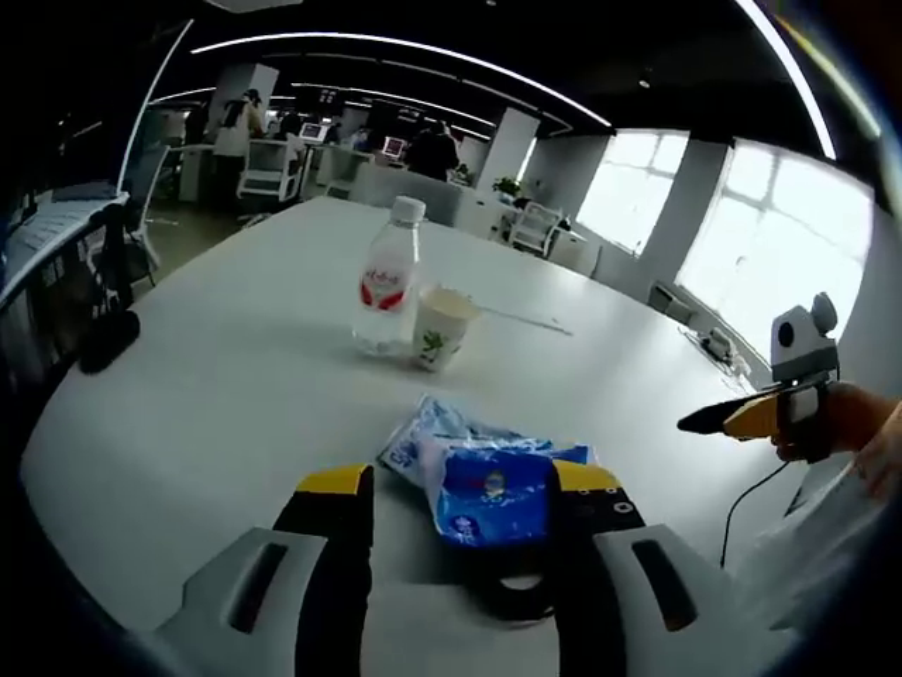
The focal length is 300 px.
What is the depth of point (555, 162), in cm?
512.4
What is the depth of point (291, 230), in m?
0.560
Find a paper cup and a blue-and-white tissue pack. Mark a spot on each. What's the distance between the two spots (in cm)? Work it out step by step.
Paper cup: at (443, 342), depth ≈ 31.5 cm
Blue-and-white tissue pack: at (481, 473), depth ≈ 18.3 cm
Difference in the image plane ≈ 9.0 cm
Depth difference = 31.5 − 18.3 = 13.2 cm
Straight-line distance = √(difference in the image plane² + depth difference²) = √(9.0² + 13.2²) = 16.0 cm
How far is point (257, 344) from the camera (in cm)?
27.0
